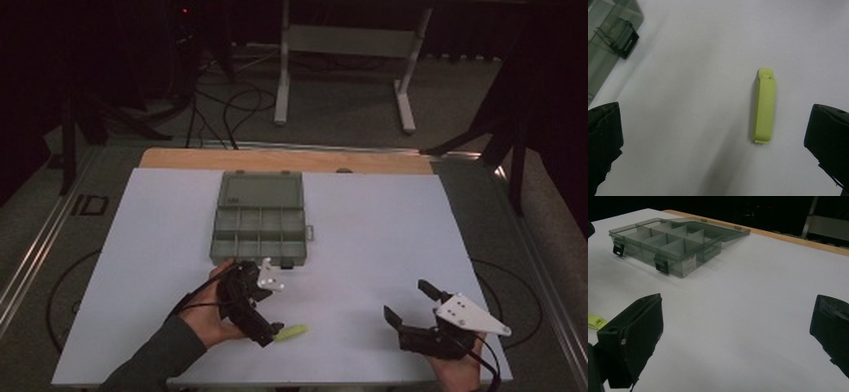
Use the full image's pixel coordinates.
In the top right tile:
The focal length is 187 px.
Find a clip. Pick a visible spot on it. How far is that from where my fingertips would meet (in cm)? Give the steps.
Where the fingertips would meet: at (712, 115), depth ≈ 11.4 cm
Clip: at (764, 106), depth ≈ 15.3 cm
Forward = object depth − fingertip depth = 15.3 − 11.4 = 3.9 cm
Right of the fingertips ≈ 4.6 cm
Down from the fingertips ≈ -0.5 cm
Straight-line distance = √(forward² + right² + down²) = √(3.9² + 4.6² + (-0.5)²) = 6.1 cm
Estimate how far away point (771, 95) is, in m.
0.15
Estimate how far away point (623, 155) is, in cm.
16.1
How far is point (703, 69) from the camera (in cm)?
17.4
